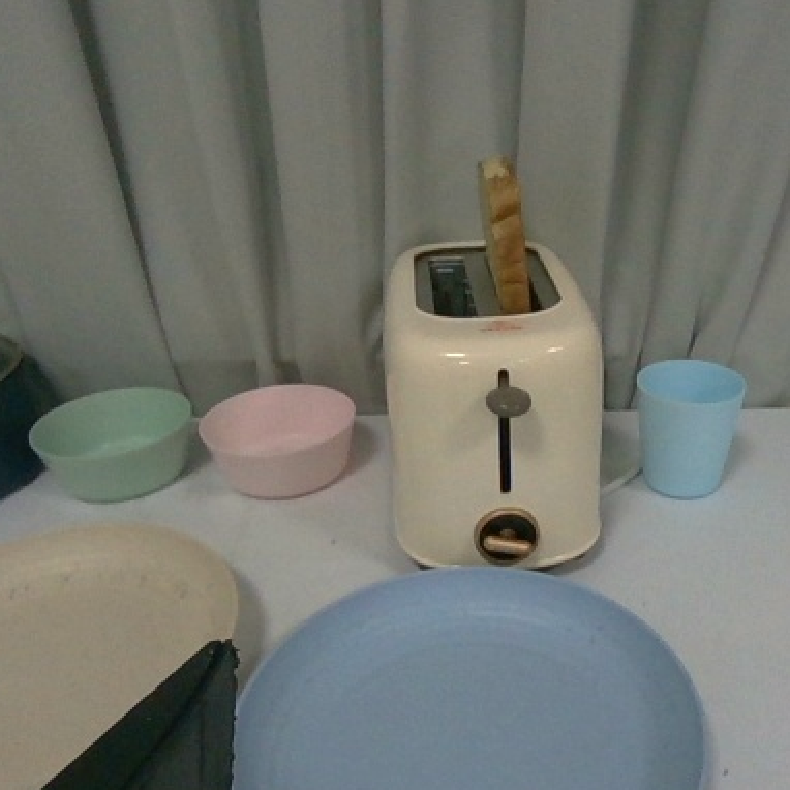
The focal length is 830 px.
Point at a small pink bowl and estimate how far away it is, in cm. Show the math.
Location: (298, 424)
Edge pixels: (203, 441), (350, 441)
Size in the image = 350 - 203 = 147 px
Actual size ≈ 11.1 cm
Distance = focal length * actual size / size in the image = 830 * 11.1 / 147 = 62.7 cm
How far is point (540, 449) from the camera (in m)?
0.479
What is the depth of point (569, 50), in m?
0.546
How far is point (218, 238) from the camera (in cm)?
63.5
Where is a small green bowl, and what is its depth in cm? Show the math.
Location: (129, 460)
Edge pixels: (41, 460), (191, 430)
Size in the image = sqrt((191 - 41)^2 + (460 - 430)^2) = 153 px
Actual size ≈ 10.7 cm
Distance = focal length * actual size / size in the image = 830 * 10.7 / 153 = 58.0 cm
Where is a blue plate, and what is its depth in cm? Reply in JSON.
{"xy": [468, 766], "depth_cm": 39.7}
